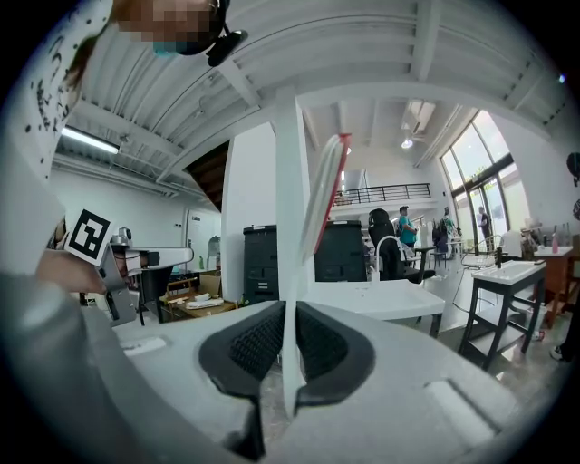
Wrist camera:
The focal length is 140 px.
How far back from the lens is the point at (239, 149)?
1.65 m

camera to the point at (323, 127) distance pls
4.65 m

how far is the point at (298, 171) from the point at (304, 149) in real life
0.35 m

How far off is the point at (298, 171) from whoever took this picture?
0.93 m

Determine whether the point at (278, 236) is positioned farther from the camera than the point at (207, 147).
No

